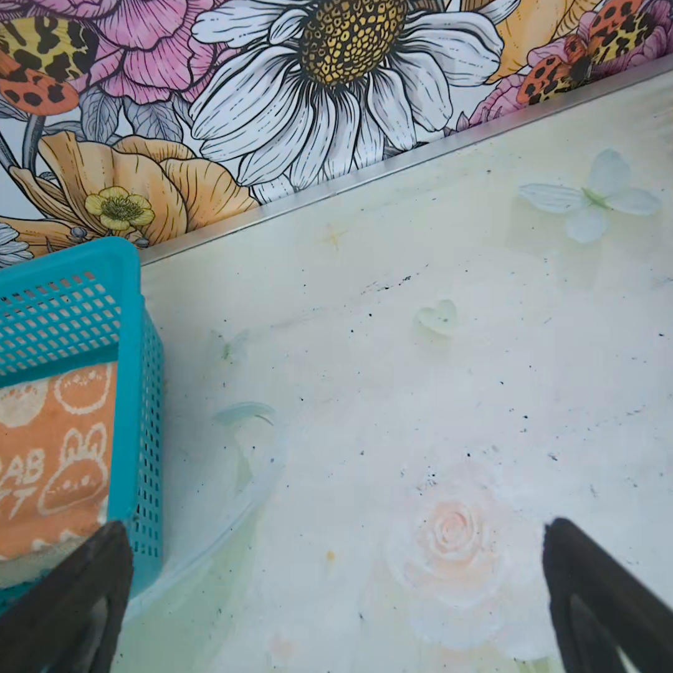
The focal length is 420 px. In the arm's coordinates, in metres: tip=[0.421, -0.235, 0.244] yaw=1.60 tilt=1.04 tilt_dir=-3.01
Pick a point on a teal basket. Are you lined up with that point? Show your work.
Teal basket: at (36, 319)
Where the gripper would land, going straight down: (394, 579)
Offset right in the image ~ -0.292 m
Offset up in the image ~ 0.185 m
Image right, in the arm's axes = (cos(yaw), sin(yaw)) = (cos(1.60), sin(1.60)) = (-0.029, 1.000)
Image up, in the arm's axes = (-sin(yaw), cos(yaw)) = (-1.000, -0.029)
Move = offset right * image right + offset up * image up = -0.292 * (-0.029, 1.000) + 0.185 * (-1.000, -0.029) = (-0.177, -0.297) m
Goal = tip + move = (0.421, -0.235) + (-0.177, -0.297) = (0.244, -0.532) m
Length of the move = sqrt((-0.177)**2 + (-0.297)**2) = 0.346 m
Lined up (within 0.02 m)? 0.346 >= 0.02, so no
